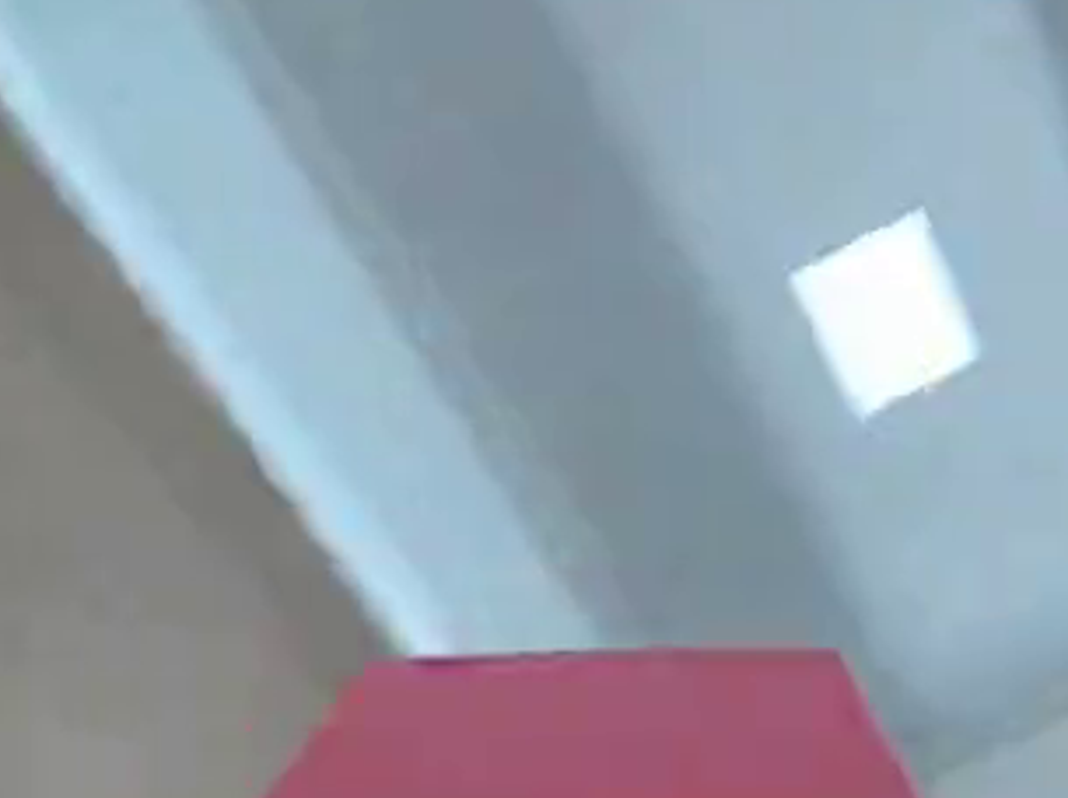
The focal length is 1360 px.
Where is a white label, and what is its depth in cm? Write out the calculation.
Location: (884, 309)
Edge pixels: (852, 243), (926, 390)
Size in pixels = √((926 − 852)² + (390 − 243)²) = 165 px
Real size ≈ 4.6 cm
Distance = focal length × real size ÷ size in pixels = 1360 × 4.6 ÷ 165 = 37.9 cm
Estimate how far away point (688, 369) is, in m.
0.356
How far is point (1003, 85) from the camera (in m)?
0.332
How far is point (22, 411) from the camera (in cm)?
34.0
